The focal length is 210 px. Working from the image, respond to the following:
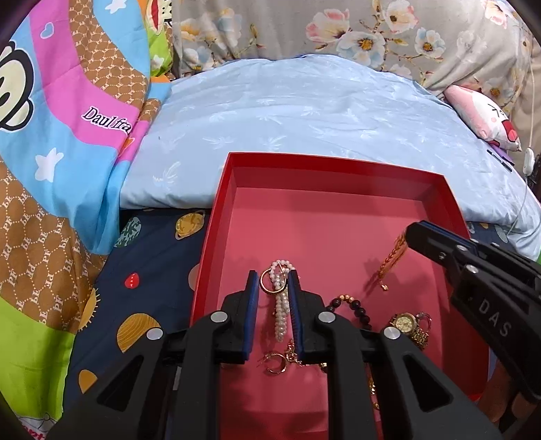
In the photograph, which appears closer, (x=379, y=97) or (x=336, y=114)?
(x=336, y=114)

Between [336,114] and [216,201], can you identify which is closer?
[216,201]

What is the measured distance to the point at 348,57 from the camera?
2.265ft

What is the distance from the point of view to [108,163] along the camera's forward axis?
23.1 cm

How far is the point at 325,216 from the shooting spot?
21.0 centimetres

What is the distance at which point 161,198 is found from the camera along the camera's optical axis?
0.23 metres

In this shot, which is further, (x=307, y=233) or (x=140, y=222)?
(x=140, y=222)

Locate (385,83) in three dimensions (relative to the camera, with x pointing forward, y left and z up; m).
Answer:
(0.636, -0.463, 0.551)

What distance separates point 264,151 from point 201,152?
8.8cm

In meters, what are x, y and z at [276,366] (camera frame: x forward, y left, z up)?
(0.137, -0.004, -0.113)

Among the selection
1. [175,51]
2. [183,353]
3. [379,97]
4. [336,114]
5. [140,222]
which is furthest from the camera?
[175,51]

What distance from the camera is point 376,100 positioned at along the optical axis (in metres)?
0.49

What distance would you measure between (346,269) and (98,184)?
30.7 cm

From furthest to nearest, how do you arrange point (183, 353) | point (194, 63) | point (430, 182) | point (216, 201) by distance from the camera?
point (194, 63) > point (430, 182) > point (216, 201) > point (183, 353)

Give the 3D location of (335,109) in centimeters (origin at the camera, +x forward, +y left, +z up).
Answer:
(40.3, -14.1, 24.0)

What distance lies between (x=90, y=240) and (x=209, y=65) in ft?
2.98

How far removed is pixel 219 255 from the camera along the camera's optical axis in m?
0.17

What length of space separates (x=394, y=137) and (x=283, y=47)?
69.8 cm

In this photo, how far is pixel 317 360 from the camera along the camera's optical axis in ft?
0.21

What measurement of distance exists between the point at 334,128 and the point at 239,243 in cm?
26.8

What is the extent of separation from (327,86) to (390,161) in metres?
0.41

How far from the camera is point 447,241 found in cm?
9.6

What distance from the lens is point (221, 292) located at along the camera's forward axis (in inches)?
6.68
